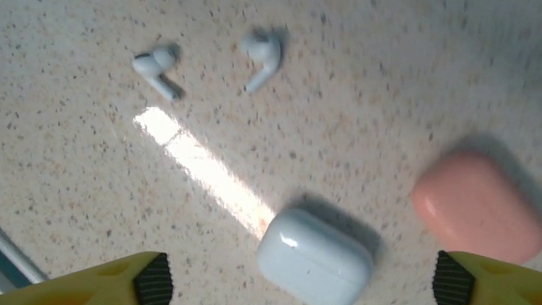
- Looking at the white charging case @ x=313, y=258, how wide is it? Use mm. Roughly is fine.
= 58
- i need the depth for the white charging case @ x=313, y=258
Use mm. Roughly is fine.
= 188
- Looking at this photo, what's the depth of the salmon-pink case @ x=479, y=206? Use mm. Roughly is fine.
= 166
